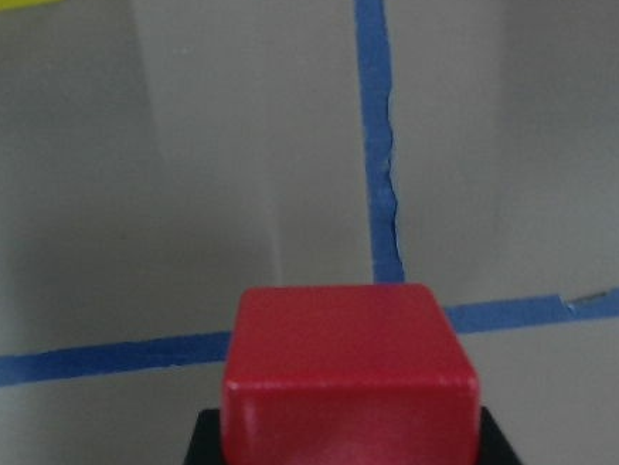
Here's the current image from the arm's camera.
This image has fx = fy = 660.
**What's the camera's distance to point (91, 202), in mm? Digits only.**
197

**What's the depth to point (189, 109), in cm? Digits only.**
19.3

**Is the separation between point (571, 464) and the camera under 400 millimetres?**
Yep

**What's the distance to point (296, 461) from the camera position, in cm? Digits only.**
13.3

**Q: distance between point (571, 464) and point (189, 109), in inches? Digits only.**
6.8

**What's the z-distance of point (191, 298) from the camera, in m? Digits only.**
0.206

